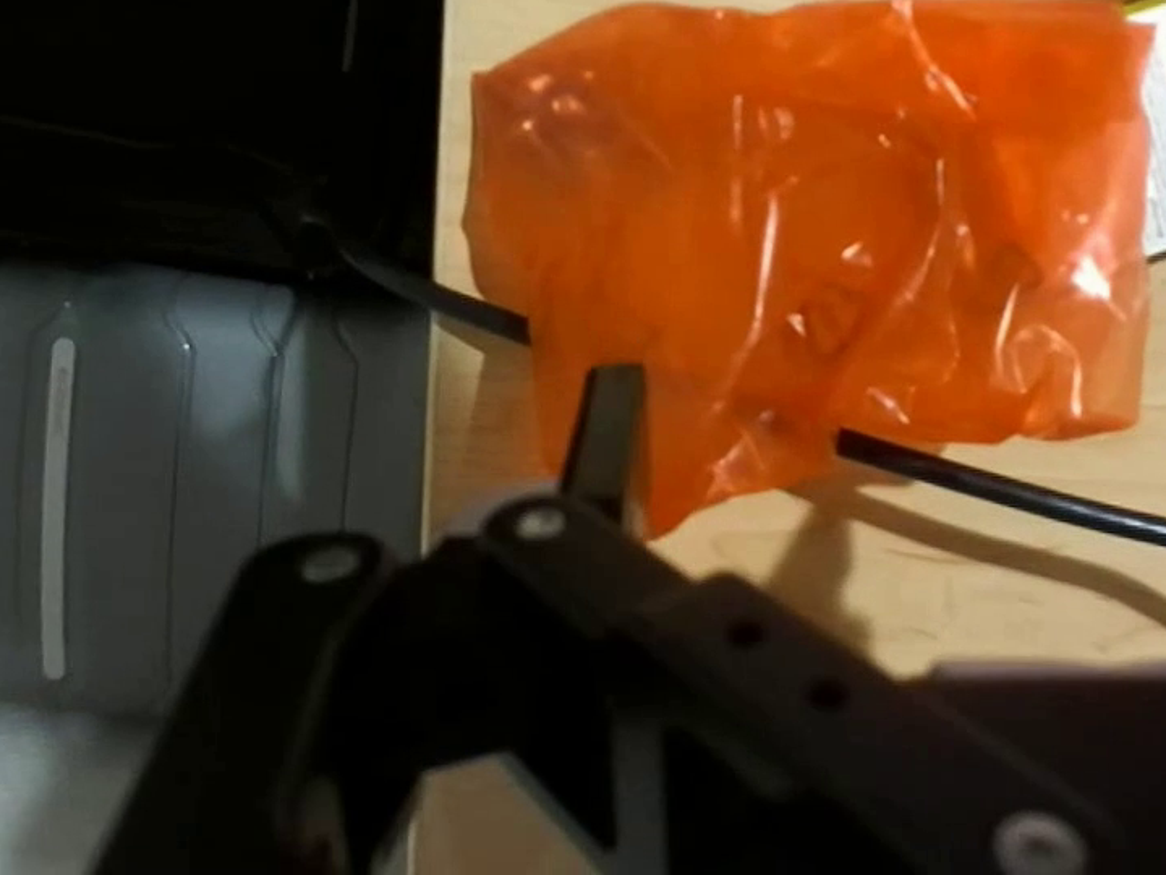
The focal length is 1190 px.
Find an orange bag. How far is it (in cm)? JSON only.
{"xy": [826, 243], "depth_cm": 23.2}
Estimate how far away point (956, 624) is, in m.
0.306
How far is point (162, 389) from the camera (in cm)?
82.2
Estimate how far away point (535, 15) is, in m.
0.272
